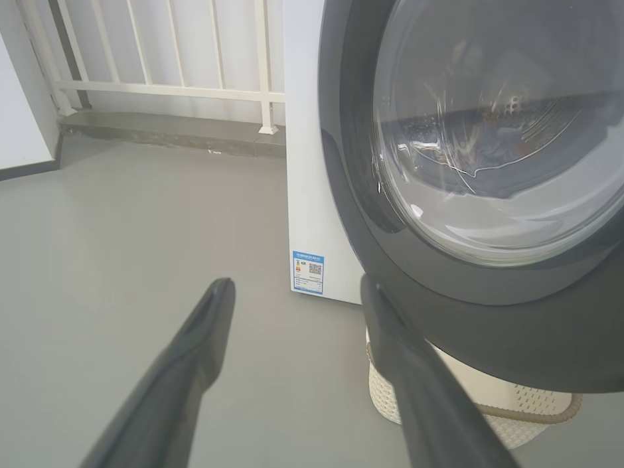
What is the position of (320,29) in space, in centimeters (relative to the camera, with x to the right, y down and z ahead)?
(1.1, -26.5, 41.3)

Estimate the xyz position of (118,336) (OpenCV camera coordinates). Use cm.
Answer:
(-38.0, 20.1, 62.8)

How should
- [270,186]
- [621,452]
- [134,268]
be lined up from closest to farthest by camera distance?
[621,452], [134,268], [270,186]

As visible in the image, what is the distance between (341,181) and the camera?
49.9 centimetres

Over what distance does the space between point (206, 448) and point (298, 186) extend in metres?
0.42

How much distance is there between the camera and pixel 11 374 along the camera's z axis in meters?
0.55

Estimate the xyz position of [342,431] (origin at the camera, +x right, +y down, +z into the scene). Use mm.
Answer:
(45, 295, 489)

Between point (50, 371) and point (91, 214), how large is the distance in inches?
22.75

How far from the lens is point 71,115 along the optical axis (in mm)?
1451

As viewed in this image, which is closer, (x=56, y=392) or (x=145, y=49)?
(x=56, y=392)

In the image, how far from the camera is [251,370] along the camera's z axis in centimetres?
57.4

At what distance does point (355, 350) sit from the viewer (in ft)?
2.00

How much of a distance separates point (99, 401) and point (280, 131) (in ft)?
3.54

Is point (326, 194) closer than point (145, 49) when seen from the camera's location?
Yes

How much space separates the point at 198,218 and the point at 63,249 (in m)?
0.36

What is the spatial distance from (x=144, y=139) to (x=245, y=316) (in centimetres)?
112.4

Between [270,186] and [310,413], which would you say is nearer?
[310,413]

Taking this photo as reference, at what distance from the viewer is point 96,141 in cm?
150.3

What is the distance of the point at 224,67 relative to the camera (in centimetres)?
120.1

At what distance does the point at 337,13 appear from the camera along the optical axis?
1.256 feet

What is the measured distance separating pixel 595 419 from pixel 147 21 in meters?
1.65

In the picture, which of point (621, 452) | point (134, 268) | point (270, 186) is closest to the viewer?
point (621, 452)

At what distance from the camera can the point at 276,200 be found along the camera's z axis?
41.27 inches
